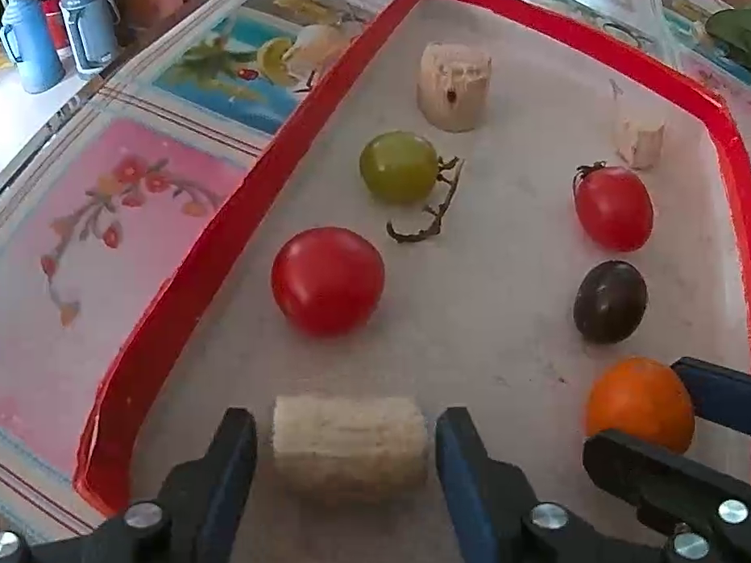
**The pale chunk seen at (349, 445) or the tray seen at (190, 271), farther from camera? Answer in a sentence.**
It would be the tray.

